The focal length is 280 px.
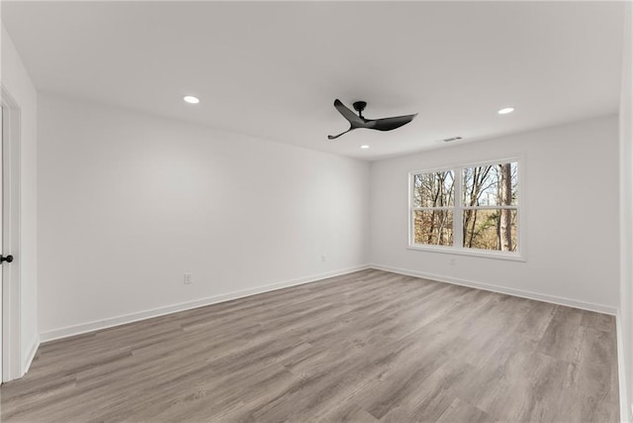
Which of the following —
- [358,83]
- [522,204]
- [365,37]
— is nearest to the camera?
[365,37]

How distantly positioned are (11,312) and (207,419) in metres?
1.70

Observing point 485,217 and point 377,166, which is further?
point 377,166

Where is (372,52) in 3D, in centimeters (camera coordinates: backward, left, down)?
(-206, -42, -118)

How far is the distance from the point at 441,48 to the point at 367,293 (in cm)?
330

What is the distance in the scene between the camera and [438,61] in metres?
2.19

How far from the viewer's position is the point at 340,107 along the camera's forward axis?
2.60 metres

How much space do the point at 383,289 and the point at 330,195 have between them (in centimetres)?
200

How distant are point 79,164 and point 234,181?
174 cm

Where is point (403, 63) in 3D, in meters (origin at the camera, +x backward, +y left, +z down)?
(-2.22, -0.70, -1.18)

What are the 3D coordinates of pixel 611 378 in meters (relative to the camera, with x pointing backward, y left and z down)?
(-2.04, -2.18, 1.23)

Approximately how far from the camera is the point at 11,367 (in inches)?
80.0

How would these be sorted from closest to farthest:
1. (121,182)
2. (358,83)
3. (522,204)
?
(358,83) → (121,182) → (522,204)

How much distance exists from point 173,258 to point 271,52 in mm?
2734

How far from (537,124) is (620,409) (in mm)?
3286

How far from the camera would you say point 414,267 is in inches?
213

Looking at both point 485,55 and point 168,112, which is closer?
point 485,55

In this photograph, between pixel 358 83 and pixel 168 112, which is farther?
pixel 168 112

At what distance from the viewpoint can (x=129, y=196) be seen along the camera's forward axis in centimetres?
320

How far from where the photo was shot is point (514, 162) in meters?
4.27

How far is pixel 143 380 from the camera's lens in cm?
205

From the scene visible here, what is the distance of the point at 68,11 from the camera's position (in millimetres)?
1658

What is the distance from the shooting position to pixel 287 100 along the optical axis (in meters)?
2.94
